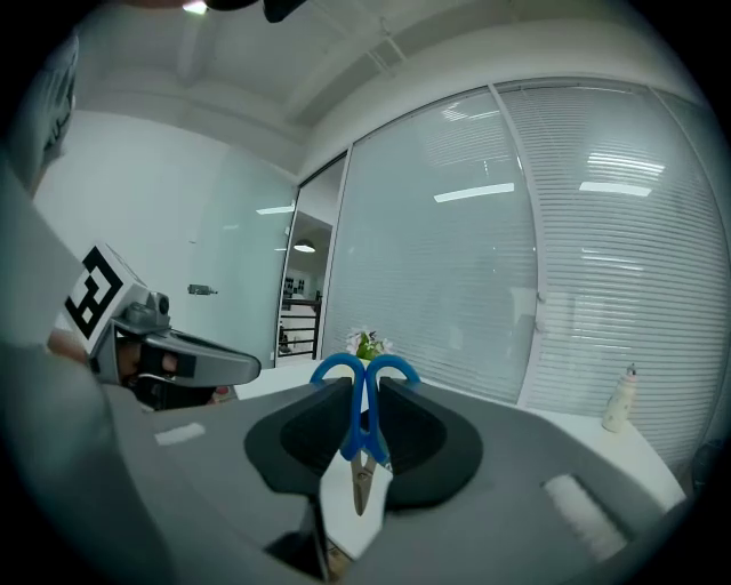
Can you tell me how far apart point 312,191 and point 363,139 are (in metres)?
1.019

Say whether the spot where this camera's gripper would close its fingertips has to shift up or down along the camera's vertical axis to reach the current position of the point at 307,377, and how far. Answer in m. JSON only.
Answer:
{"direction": "down", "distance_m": 0.259}

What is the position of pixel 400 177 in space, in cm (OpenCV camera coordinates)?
(19.7, -65.7, 88.0)

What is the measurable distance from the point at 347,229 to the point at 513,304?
101.2 cm

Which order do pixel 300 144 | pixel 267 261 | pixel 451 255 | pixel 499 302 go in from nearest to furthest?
pixel 499 302 < pixel 451 255 < pixel 267 261 < pixel 300 144

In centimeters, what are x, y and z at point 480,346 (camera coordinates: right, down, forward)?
(42.4, 20.5, 55.8)

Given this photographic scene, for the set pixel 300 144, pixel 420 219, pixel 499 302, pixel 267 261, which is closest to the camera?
pixel 499 302

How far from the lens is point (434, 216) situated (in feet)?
2.396

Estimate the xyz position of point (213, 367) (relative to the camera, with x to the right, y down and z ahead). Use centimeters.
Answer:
(-12.1, 6.0, 10.4)

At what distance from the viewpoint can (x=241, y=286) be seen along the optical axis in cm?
144.4

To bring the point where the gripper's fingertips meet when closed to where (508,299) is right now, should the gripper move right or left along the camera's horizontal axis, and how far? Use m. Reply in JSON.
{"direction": "right", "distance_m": 0.511}

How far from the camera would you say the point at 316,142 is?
1733 millimetres

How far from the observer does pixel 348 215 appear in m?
1.137

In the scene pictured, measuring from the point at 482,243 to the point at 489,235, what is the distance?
42 millimetres

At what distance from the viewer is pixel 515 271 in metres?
0.499

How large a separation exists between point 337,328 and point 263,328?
1.104 meters

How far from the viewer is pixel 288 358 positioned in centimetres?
250.4

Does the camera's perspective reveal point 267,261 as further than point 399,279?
Yes

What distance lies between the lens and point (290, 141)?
192.4cm

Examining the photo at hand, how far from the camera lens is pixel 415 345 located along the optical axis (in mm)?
740

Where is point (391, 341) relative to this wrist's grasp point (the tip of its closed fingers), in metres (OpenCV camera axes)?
(0.131, 0.190, 0.718)

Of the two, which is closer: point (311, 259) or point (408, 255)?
point (408, 255)

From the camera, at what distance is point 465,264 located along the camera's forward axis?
62.7cm

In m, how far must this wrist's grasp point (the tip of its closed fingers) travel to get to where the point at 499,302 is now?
0.646

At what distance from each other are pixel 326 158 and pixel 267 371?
1897 mm

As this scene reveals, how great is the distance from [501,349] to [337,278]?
97.2 cm

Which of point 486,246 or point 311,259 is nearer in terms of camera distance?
point 486,246
